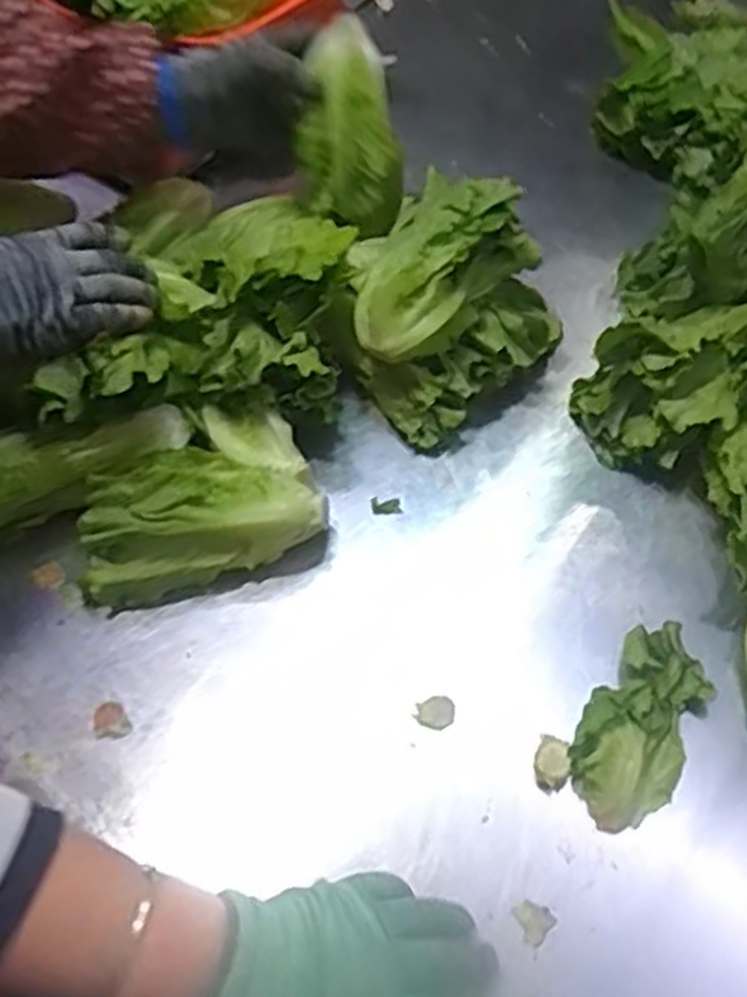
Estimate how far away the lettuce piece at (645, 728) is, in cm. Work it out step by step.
Edge pixels: (679, 624), (598, 828)
Actual size: about 13.1 cm
Size in the image = sqrt((679 - 598)^2 + (828 - 624)^2) = 219 px
Focal length: about 900 px
Depth = focal length * actual size / size in the image = 900 * 13.1 / 219 = 53.8 cm
